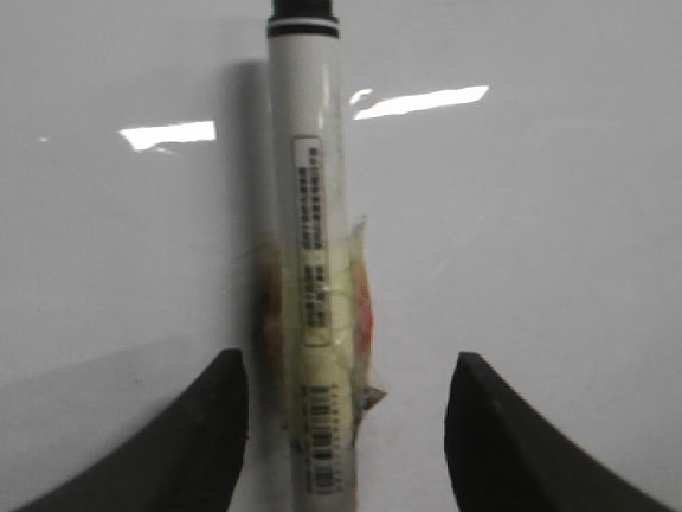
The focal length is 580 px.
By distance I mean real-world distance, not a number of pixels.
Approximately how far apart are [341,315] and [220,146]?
4.7 cm

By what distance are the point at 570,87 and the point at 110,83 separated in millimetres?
133

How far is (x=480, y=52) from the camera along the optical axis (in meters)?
0.161

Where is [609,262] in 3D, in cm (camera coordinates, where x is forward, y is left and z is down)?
(20.0, -9.2, 0.2)

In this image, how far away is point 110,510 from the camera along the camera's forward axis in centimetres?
6.5

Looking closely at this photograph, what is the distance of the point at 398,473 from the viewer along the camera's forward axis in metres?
0.163

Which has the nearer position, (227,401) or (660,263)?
(227,401)

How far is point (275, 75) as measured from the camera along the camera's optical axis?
11.5cm

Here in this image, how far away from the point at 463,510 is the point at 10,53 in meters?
0.119

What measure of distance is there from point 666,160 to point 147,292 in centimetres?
18.2

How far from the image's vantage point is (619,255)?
7.98 inches

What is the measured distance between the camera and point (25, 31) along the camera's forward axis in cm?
11.2

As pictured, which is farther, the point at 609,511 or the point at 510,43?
the point at 510,43

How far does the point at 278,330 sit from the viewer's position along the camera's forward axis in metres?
0.129

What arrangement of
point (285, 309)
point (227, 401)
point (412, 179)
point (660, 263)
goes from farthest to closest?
point (660, 263) > point (412, 179) > point (285, 309) > point (227, 401)

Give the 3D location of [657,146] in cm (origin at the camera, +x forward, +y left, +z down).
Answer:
(20.4, -11.2, -3.9)

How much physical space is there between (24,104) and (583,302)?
170 millimetres

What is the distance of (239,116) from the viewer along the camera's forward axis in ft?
0.437

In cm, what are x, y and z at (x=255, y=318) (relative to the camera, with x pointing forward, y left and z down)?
(14.1, 2.0, 1.5)

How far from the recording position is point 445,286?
0.540ft

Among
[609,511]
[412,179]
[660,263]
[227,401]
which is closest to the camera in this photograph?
[609,511]

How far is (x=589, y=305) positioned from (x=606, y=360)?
2.4 centimetres

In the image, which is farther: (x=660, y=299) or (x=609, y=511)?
(x=660, y=299)
